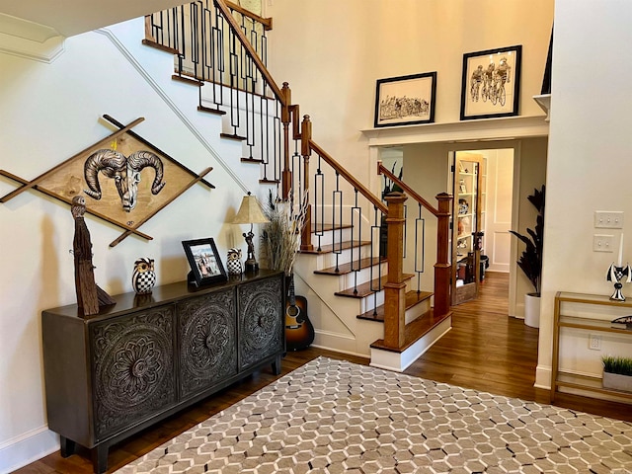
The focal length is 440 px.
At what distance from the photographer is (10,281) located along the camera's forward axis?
91.7 inches

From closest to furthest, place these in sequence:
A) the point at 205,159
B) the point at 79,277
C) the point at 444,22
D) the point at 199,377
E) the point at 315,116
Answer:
the point at 79,277, the point at 199,377, the point at 205,159, the point at 444,22, the point at 315,116

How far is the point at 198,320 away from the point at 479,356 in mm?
2583

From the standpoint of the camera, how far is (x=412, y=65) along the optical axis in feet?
16.3

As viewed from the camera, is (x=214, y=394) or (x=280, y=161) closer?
(x=214, y=394)

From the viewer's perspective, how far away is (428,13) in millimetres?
4828

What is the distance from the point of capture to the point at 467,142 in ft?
17.6

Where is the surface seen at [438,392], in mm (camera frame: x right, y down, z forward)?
(905, 1145, 3242)

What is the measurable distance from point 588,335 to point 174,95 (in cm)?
351

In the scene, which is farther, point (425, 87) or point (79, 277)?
point (425, 87)

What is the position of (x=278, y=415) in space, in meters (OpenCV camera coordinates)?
(-0.24, 1.18, 2.91)

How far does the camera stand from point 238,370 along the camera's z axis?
3195 mm

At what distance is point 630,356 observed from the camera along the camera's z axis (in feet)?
10.2

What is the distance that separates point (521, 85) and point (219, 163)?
308 cm

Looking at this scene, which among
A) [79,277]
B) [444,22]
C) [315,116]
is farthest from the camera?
[315,116]

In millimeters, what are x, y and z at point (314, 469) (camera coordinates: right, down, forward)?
(-8, 1232, 2332)

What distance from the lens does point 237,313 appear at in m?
3.17

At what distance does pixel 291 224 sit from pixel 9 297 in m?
2.22

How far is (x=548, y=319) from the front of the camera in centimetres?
335

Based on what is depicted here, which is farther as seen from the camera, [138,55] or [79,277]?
[138,55]

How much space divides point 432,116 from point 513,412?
10.3 ft

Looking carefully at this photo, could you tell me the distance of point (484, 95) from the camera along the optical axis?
4539 mm

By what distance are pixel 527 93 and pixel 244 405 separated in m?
3.90
